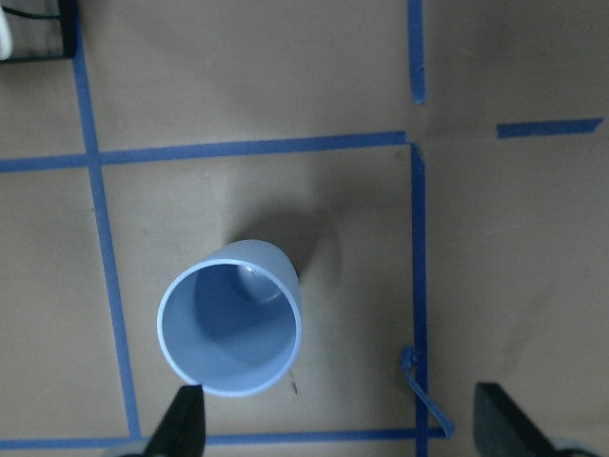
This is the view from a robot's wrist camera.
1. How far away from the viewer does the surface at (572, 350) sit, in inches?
It's roughly 13.5 inches from the lens.
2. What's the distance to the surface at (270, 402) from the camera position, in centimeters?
Around 36.3 centimeters.
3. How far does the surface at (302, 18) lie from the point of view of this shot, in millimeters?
It's roughly 303 millimeters from the lens.
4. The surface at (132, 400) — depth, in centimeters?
Somewhere near 36.8 centimeters.
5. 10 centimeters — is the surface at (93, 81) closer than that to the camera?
No.
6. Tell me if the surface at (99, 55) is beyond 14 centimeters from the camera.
Yes.
